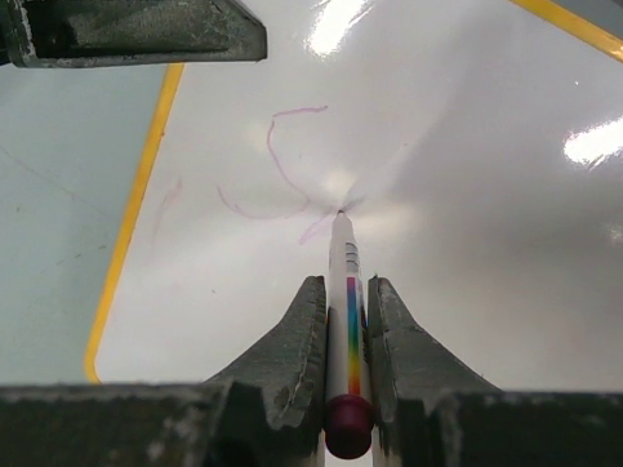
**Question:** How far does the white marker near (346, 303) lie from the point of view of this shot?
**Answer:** ~5.0 inches

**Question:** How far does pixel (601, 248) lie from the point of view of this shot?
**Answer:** ~8.2 inches

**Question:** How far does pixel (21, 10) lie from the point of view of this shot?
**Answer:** ~7.5 inches

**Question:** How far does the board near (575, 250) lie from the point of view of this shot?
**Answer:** ~8.4 inches

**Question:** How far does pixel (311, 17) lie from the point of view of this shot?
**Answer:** ~7.8 inches

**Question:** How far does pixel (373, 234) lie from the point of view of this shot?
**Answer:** ~9.1 inches

